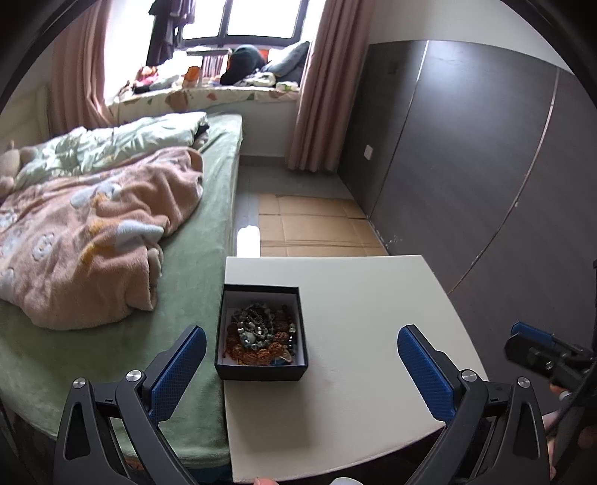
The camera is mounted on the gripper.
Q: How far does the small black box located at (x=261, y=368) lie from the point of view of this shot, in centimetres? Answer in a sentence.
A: The distance between the lens and the small black box located at (x=261, y=368) is 22.4 centimetres.
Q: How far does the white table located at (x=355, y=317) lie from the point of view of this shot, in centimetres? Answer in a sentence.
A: The distance between the lens and the white table located at (x=355, y=317) is 36.3 centimetres.
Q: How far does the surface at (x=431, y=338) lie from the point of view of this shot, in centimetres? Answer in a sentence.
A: The distance between the lens and the surface at (x=431, y=338) is 34.6 centimetres.
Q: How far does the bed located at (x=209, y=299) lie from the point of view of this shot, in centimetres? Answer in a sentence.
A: The distance between the lens and the bed located at (x=209, y=299) is 34.0 centimetres.
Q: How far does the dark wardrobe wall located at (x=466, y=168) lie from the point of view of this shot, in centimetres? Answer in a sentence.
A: The distance between the lens and the dark wardrobe wall located at (x=466, y=168) is 64.5 centimetres.
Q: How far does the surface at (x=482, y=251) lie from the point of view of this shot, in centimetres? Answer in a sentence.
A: The distance between the lens and the surface at (x=482, y=251) is 61.6 centimetres.
